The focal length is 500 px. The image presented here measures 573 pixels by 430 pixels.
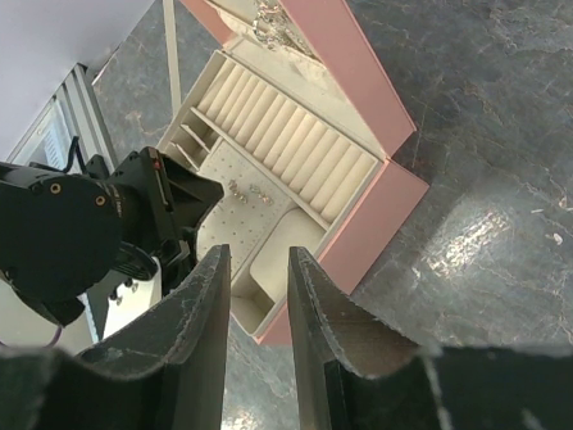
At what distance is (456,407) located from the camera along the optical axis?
0.036 metres

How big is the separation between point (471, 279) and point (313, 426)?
0.314m

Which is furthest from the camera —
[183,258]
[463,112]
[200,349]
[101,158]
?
[101,158]

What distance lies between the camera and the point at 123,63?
2.403 ft

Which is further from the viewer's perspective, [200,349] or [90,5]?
[90,5]

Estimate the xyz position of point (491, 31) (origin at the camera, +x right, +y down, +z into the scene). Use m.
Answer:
(0.168, -0.151, 0.409)

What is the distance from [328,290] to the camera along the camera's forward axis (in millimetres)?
109

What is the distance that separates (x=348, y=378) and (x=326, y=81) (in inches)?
12.65

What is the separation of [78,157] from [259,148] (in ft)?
1.314

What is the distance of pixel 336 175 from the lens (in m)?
0.389

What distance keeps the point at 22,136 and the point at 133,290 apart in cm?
69.9

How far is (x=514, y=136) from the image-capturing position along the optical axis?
383mm

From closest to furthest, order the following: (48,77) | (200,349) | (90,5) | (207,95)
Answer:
(200,349)
(207,95)
(90,5)
(48,77)

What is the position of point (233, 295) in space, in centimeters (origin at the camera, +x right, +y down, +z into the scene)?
(-4.4, 6.7, 42.2)

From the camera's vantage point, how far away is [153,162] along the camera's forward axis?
0.340m

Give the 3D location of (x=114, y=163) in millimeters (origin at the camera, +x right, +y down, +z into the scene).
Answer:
(-242, -72, 692)

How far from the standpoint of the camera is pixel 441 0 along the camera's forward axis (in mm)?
441

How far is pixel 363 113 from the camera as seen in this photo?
30.4cm

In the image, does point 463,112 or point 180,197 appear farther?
point 463,112

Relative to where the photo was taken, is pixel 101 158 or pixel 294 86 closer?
pixel 294 86

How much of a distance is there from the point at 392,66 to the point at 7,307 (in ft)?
2.257

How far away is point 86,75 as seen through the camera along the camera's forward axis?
812mm

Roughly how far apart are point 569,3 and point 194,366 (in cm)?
41.6
